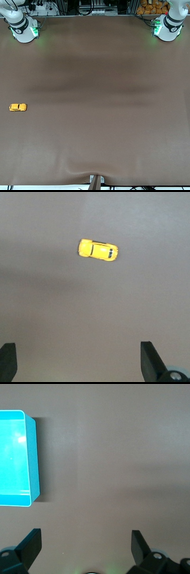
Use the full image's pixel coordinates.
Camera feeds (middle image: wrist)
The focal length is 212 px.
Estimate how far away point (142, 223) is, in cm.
57.2
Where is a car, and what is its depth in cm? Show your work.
Location: (98, 250)
Endpoints: (78, 246), (117, 253)
Apparent size = sqrt((117 - 78)**2 + (253 - 246)**2) = 40 px
Physical size ~ 10.6 cm
Depth = focal length * physical size / apparent size = 212 * 10.6 / 40 = 56.2 cm
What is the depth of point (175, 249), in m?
0.58
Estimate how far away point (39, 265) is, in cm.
60.2
